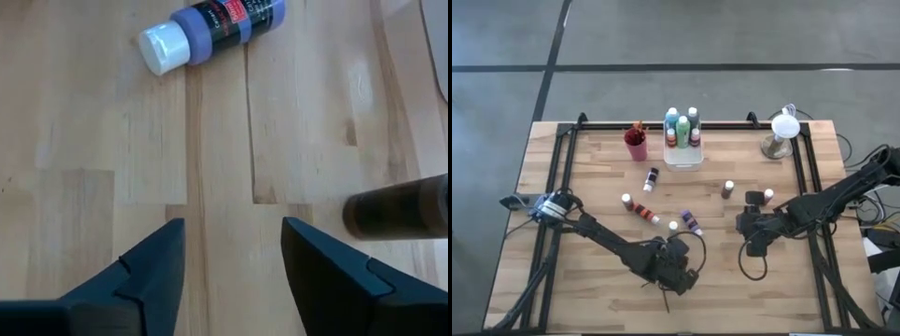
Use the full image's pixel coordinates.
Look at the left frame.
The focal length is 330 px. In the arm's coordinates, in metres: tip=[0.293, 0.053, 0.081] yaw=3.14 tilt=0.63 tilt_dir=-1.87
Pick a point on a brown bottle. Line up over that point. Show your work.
Brown bottle: pixel (438, 206)
Going straight down, the gripper lands at: (194, 244)
Gap right in the image ≈ 0.111 m
Gap up in the image ≈ 0.016 m
Image right, in the arm's axes = (cos(yaw), sin(yaw)) = (cos(3.14), sin(3.14)) = (-1.000, 0.002)
Image up, in the arm's axes = (-sin(yaw), cos(yaw)) = (-0.002, -1.000)
Move = gap right · image right + gap up · image up = 0.111 · (-1.000, 0.002) + 0.016 · (-0.002, -1.000) = (-0.111, -0.016) m
Target = tip + move = (0.293, 0.053) + (-0.111, -0.016) = (0.182, 0.037) m
Length of the move = √((-0.111)² + (-0.016)²) = 0.112 m
Lined up before the move (within 0.02 m)? 0.112 ≥ 0.02, so no
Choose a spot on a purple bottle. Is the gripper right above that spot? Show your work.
Purple bottle: pixel (212, 30)
Going straight down, the gripper lands at: (194, 244)
Gap right in the image ≈ 0.003 m
Gap up in the image ≈ 0.125 m
Image right, in the arm's axes = (cos(yaw), sin(yaw)) = (cos(3.14), sin(3.14)) = (-1.000, 0.002)
Image up, in the arm's axes = (-sin(yaw), cos(yaw)) = (-0.002, -1.000)
Move = gap right · image right + gap up · image up = 0.003 · (-1.000, 0.002) + 0.125 · (-0.002, -1.000) = (-0.003, -0.125) m
Target = tip + move = (0.293, 0.053) + (-0.003, -0.125) = (0.290, -0.072) m
Length of the move = √((-0.003)² + (-0.125)²) = 0.125 m
Lined up (within 0.02 m)? 0.125 ≥ 0.02, so no
